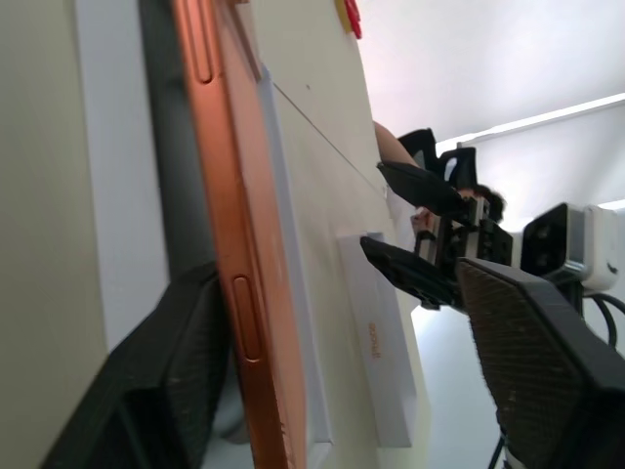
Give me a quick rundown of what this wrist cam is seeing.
An orange phone is up close between dark gripper fingers, over a pale tabletop with white packaging on it. A second robot arm with a black gripper reaches in from the right. The background is a bright, plain white area.
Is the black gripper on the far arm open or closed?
Open
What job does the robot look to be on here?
Packing or unpacking a phone
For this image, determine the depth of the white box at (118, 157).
Roughly 10.9cm from the viewpoint.
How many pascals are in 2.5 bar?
2.5 bar is 250,000 pascals.
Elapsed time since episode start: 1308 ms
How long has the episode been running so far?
The episode has been running for 1308 ms.
